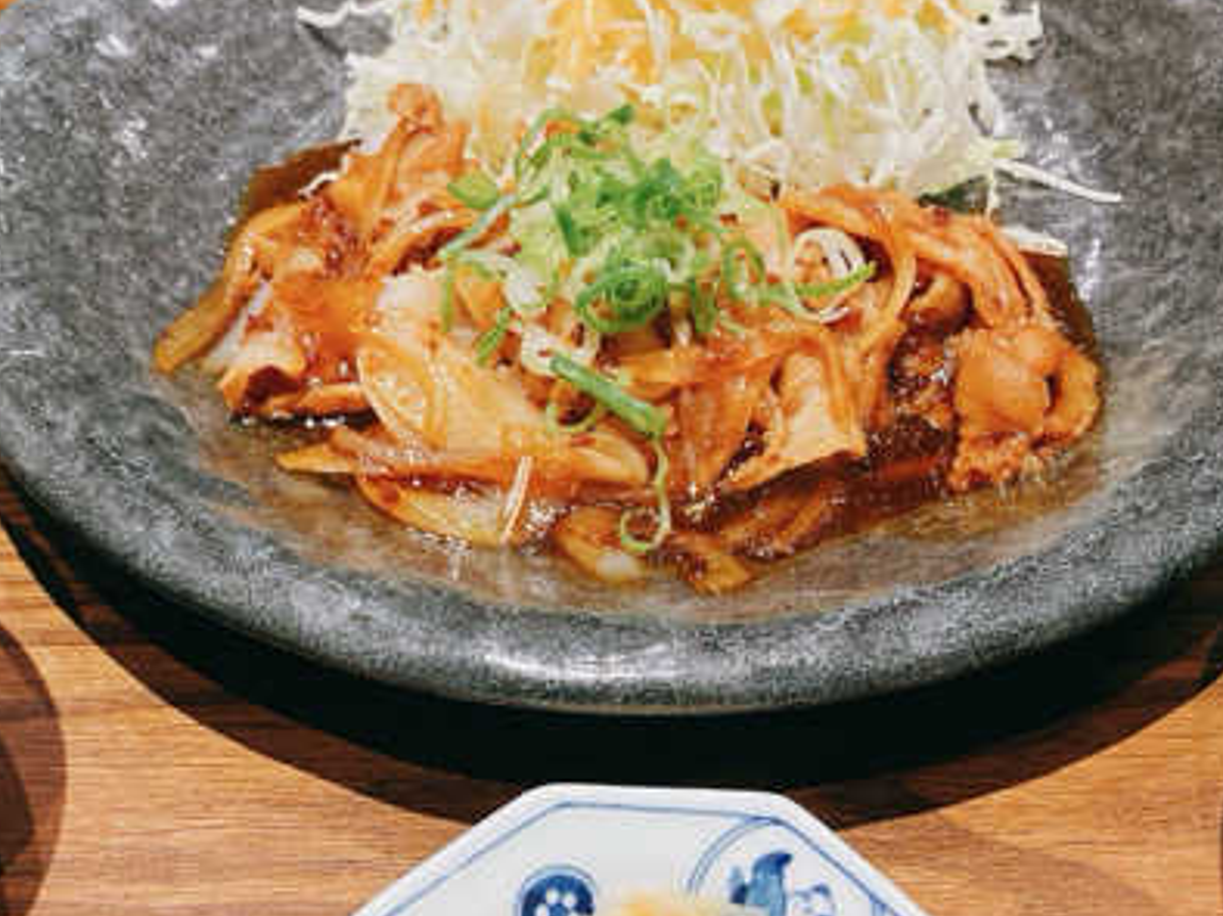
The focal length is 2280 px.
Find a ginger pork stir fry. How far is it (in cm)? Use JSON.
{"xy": [631, 349], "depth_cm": 41.1}
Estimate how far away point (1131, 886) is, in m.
0.342
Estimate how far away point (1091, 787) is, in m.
0.356
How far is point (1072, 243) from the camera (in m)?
0.458
